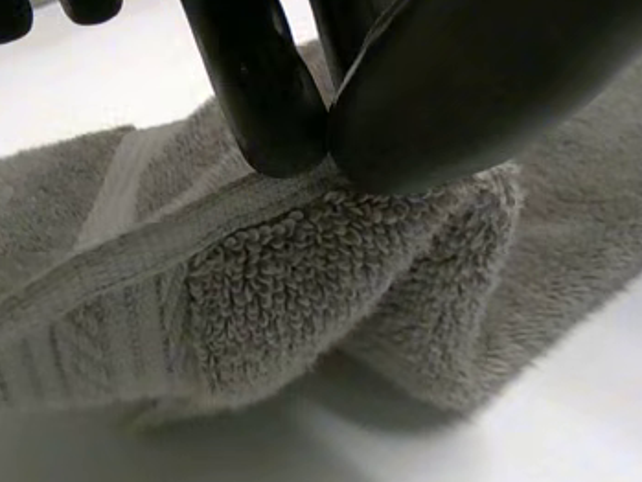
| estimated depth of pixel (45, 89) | 485 millimeters |
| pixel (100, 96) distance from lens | 454 millimeters |
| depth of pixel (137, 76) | 472 millimeters |
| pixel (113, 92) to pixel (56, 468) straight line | 306 millimeters |
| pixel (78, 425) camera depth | 211 millimeters |
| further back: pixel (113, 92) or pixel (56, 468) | pixel (113, 92) |
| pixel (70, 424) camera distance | 212 millimeters |
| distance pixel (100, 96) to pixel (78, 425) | 292 millimeters |
